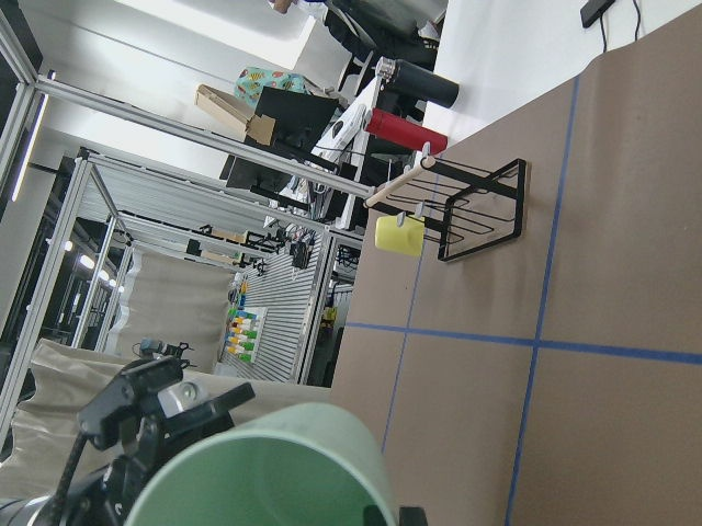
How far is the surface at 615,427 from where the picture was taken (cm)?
54.7 cm

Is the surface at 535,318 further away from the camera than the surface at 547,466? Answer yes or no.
yes

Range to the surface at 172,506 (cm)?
19.7 cm

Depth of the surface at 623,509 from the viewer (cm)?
51.2 cm

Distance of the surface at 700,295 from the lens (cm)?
50.2 cm

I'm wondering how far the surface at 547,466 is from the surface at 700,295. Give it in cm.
26.7 cm

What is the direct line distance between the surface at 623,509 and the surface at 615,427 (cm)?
8.0 cm

